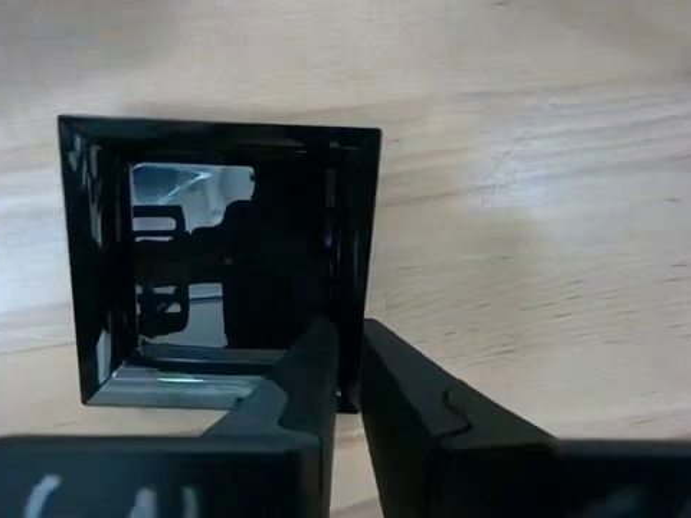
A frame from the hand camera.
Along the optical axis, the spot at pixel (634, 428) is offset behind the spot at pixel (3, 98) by 3.7 cm.
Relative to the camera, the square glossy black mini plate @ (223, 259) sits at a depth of 11.0 cm.
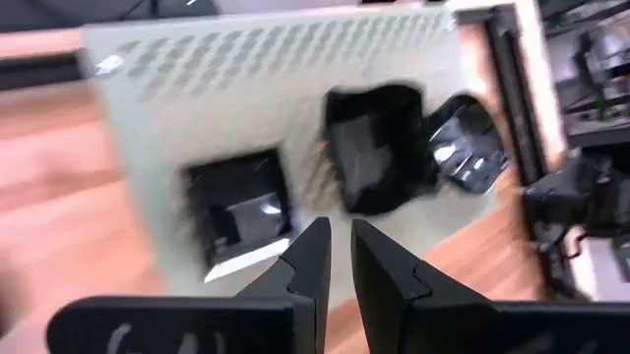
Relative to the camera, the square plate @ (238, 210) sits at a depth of 19.4 cm.
